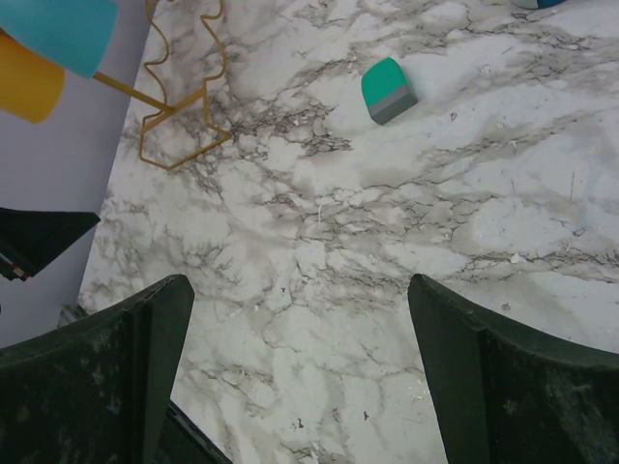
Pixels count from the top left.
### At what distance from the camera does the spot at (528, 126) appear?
29.2 centimetres

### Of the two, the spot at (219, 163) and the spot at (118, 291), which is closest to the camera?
the spot at (219, 163)

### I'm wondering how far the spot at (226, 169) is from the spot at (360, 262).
24.8 centimetres

